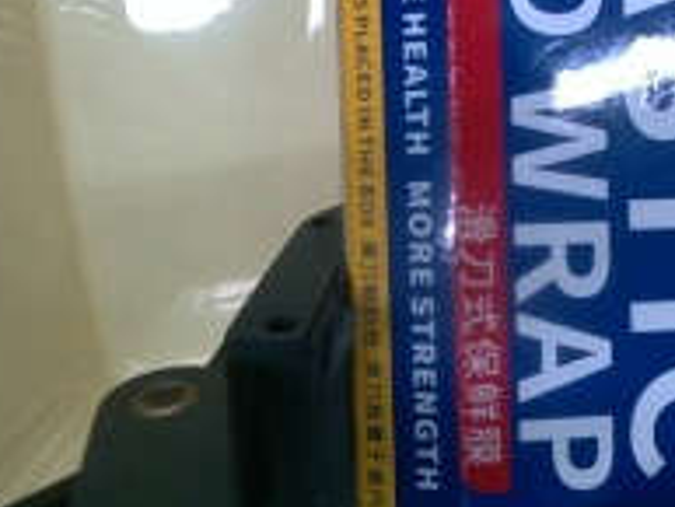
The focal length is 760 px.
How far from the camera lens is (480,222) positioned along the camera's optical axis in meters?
0.08

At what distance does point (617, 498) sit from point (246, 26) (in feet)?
0.99

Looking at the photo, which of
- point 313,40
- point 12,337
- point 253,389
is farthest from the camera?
point 313,40

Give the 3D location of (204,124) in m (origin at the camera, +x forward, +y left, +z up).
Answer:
(0.354, 0.057, 0.058)

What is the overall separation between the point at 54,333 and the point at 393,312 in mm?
278

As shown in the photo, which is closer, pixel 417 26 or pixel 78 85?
pixel 417 26

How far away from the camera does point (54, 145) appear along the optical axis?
34.9 cm

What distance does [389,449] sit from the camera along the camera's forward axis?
0.09m

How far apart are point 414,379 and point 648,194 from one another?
0.108ft

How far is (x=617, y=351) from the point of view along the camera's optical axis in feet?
0.26

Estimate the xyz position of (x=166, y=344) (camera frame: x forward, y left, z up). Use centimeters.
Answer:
(37.5, 7.6, -4.1)

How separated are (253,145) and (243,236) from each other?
4.2 cm

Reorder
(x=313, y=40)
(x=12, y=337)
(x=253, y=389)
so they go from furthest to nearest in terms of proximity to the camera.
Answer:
(x=313, y=40)
(x=12, y=337)
(x=253, y=389)

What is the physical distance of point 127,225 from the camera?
0.36 m

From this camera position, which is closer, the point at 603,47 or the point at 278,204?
the point at 603,47

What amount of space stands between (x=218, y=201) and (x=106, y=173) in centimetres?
4.8

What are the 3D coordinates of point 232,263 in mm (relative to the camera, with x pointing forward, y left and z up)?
(367, 46, -4)

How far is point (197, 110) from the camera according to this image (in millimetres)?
352

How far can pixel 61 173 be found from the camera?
351 mm

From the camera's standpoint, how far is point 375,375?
8.5 cm

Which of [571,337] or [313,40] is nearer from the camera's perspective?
[571,337]

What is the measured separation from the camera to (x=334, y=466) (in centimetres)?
8.0

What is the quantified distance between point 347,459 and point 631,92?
0.05 metres
